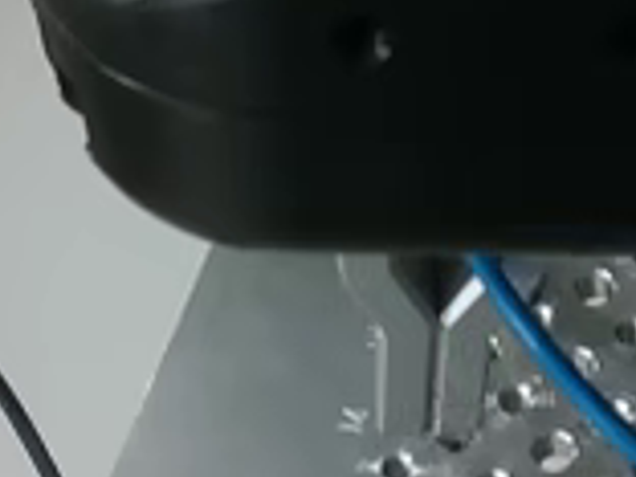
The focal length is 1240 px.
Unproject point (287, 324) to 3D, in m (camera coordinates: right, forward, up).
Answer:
(-0.007, 0.279, -0.019)

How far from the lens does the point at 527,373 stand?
0.838 feet

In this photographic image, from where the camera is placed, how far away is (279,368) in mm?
272

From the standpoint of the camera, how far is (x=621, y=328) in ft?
0.847

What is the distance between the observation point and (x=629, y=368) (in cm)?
25.1

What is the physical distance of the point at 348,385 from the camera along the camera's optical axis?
26.5cm

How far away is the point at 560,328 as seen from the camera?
26.2cm

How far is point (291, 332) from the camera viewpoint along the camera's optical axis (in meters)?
0.277

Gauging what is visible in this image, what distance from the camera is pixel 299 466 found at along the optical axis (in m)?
0.255

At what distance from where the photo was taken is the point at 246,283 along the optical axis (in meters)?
0.290
